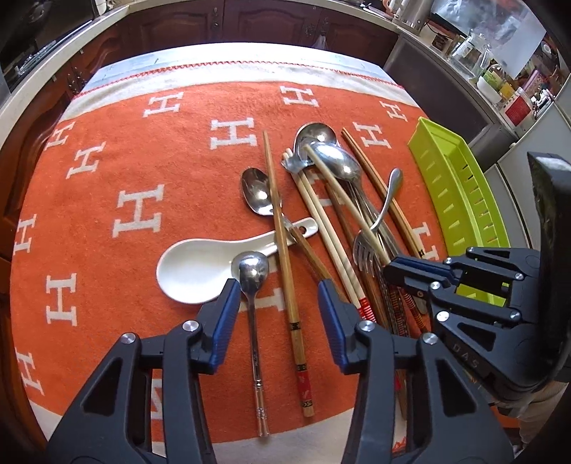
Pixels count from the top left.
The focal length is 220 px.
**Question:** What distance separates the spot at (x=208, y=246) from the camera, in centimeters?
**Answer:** Seen from the camera, the spot at (x=208, y=246) lies at a depth of 14.2 cm.

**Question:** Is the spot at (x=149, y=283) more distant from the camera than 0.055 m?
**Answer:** Yes.

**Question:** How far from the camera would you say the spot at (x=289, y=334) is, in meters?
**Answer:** The estimated depth of the spot at (x=289, y=334) from the camera is 0.142 m.

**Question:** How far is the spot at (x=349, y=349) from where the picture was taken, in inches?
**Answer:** The spot at (x=349, y=349) is at a depth of 2.7 in.

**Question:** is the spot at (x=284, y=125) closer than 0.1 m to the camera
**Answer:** No.

